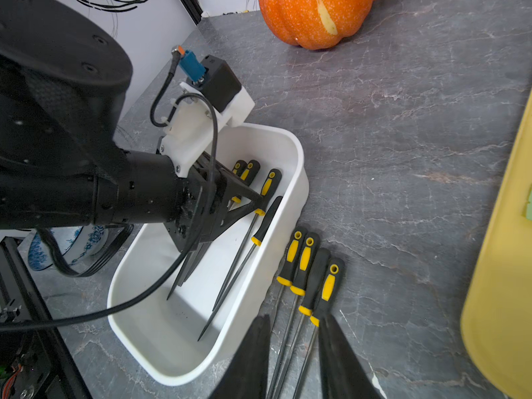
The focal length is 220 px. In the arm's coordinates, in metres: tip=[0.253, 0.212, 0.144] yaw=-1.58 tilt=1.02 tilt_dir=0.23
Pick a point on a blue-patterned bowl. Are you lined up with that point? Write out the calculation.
Blue-patterned bowl: at (81, 240)
Going straight down, the gripper lands at: (347, 331)
Error right in the image ≈ -0.361 m
Error up in the image ≈ 0.104 m
Image right, in the arm's axes = (cos(yaw), sin(yaw)) = (cos(-1.58), sin(-1.58)) = (-0.009, -1.000)
Image up, in the arm's axes = (-sin(yaw), cos(yaw)) = (1.000, -0.009)
Move = error right · image right + error up · image up = -0.361 · (-0.009, -1.000) + 0.104 · (1.000, -0.009) = (0.107, 0.360) m
Target = tip + move = (0.253, 0.212) + (0.107, 0.360) = (0.360, 0.572) m
Length of the move = √(0.107² + 0.360²) = 0.376 m
Lined up (within 0.02 m)? 0.376 ≥ 0.02, so no
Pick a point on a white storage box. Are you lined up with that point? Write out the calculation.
White storage box: at (157, 329)
Going straight down, the gripper lands at: (347, 331)
Error right in the image ≈ -0.196 m
Error up in the image ≈ 0.000 m
Image right, in the arm's axes = (cos(yaw), sin(yaw)) = (cos(-1.58), sin(-1.58)) = (-0.009, -1.000)
Image up, in the arm's axes = (-sin(yaw), cos(yaw)) = (1.000, -0.009)
Move = error right · image right + error up · image up = -0.196 · (-0.009, -1.000) + 0.000 · (1.000, -0.009) = (0.002, 0.196) m
Target = tip + move = (0.253, 0.212) + (0.002, 0.196) = (0.255, 0.408) m
Length of the move = √(0.002² + 0.196²) = 0.196 m
Lined up (within 0.02 m)? 0.196 ≥ 0.02, so no
